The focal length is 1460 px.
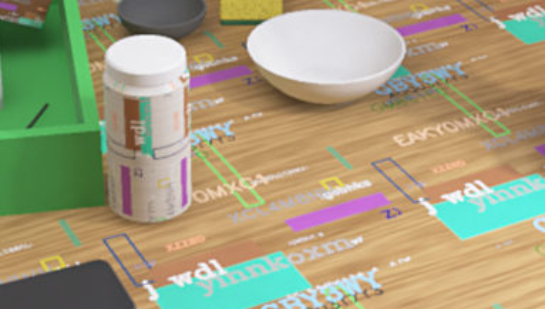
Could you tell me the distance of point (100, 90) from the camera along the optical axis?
4.593ft

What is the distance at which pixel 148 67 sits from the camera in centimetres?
113.7

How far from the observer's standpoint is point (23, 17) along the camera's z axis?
1.414 metres

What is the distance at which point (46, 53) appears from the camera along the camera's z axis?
1456 mm

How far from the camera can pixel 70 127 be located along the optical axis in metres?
1.196

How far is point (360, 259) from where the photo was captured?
1.173m
